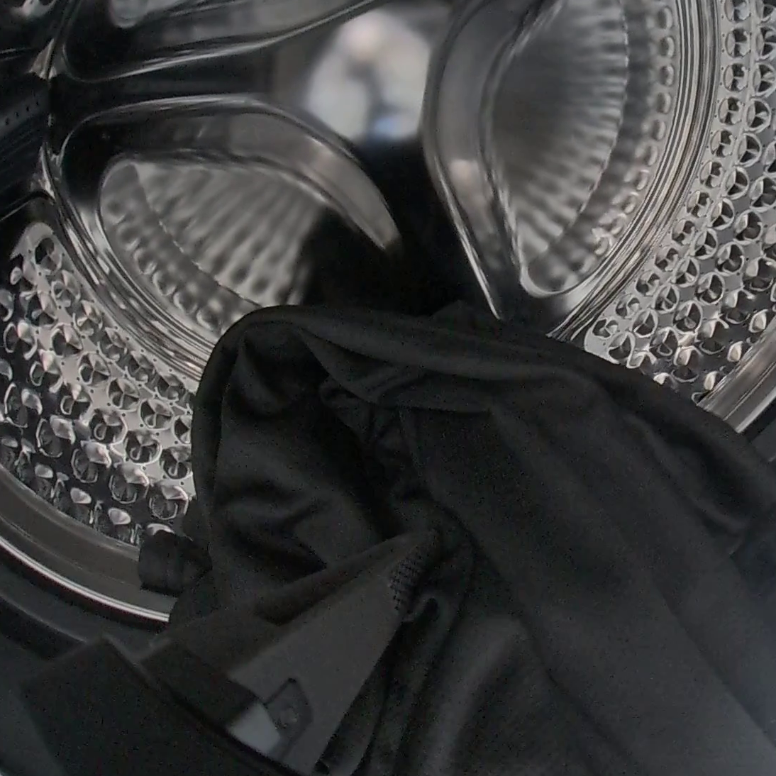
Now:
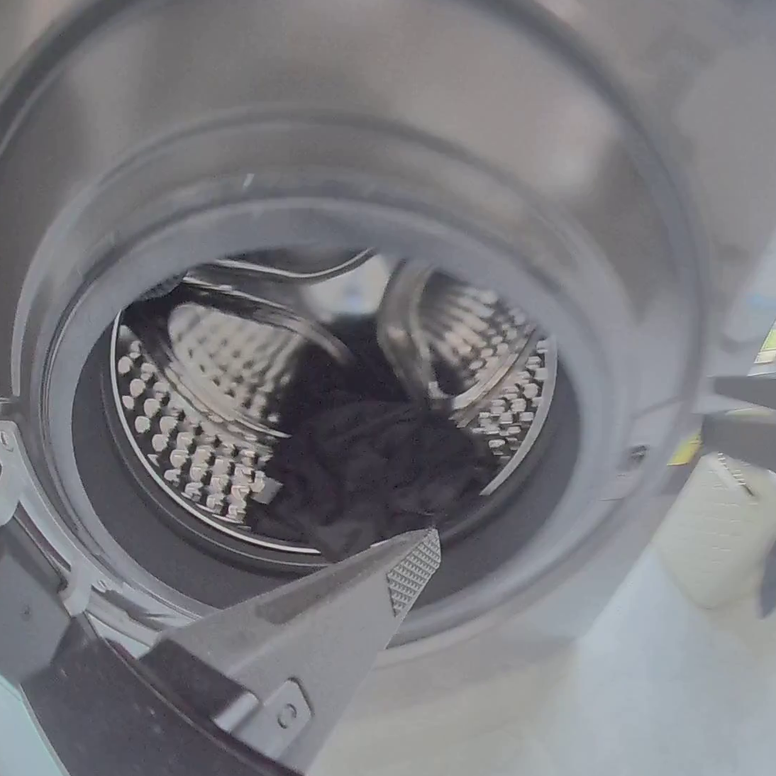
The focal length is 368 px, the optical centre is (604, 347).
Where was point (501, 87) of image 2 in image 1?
out of view
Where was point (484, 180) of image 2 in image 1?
out of view
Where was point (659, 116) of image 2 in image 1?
out of view
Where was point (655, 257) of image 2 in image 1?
out of view
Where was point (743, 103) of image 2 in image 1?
out of view
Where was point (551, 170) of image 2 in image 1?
out of view
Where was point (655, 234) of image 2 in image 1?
out of view
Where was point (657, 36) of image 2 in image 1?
out of view
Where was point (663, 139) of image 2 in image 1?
out of view
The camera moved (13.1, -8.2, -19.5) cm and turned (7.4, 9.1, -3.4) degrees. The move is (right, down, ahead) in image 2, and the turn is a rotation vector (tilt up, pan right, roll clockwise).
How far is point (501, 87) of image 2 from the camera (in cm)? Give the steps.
Match in image 1: out of view, so can't triangulate
Depth ≈ 10.2 cm
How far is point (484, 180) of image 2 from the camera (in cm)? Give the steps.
Match in image 1: out of view, so can't triangulate
Depth ≈ 11.9 cm
